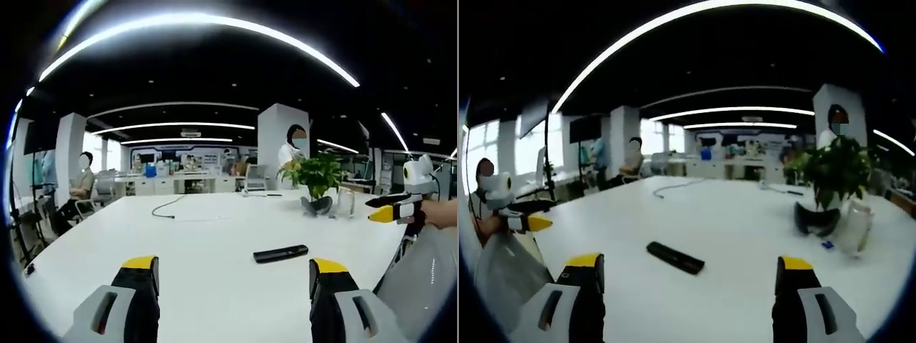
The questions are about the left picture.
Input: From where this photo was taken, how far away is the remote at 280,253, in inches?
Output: 13.5
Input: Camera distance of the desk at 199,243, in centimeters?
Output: 42.0
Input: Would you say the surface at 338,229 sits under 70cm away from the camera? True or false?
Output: True.
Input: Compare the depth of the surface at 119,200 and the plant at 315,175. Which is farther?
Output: surface at 119,200
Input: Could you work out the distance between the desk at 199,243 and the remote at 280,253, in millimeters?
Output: 236
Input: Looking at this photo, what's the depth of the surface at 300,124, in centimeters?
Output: 323.2
